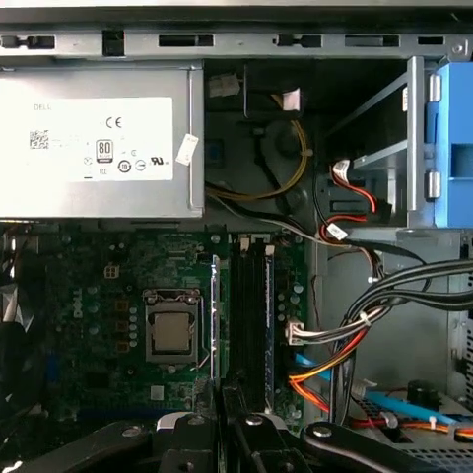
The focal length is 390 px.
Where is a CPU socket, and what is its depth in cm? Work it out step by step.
Position in the image: (172, 309)
Endpoints: (172, 289), (172, 363)
Size in pixels = 363 - 289 = 74 px
Actual size ≈ 6.5 cm
Distance = focal length × actual size / size in pixels = 390 × 6.5 / 74 = 34.3 cm
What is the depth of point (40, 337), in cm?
29.6
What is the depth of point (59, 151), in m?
0.20
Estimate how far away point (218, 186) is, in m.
0.35
